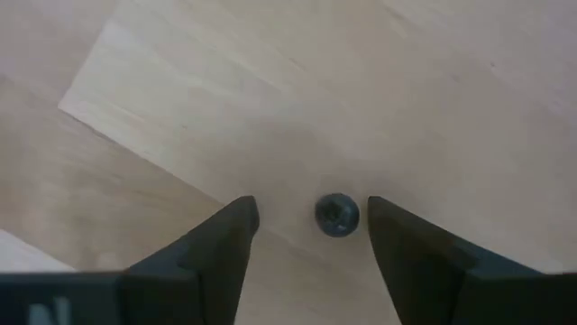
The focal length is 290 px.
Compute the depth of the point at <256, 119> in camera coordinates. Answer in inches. About 4.2 inches.
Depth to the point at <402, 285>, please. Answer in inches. Roughly 3.2 inches from the viewpoint.
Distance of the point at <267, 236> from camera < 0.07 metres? no
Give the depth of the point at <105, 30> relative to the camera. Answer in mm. Roughly 103 millimetres from the viewpoint.
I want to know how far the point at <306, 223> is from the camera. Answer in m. That's 0.111 metres.
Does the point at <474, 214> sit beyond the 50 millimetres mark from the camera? yes
